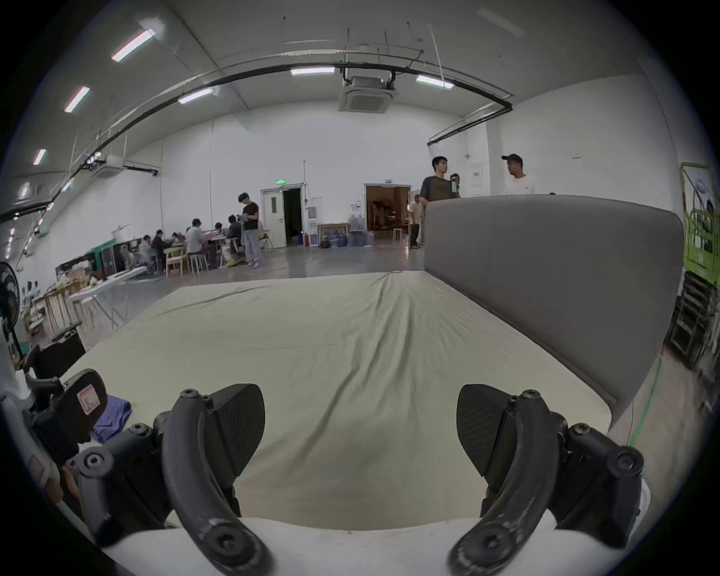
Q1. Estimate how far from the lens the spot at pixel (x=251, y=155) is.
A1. 5.69 m

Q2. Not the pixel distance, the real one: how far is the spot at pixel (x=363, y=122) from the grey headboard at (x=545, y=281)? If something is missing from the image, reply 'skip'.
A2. 7.83 m

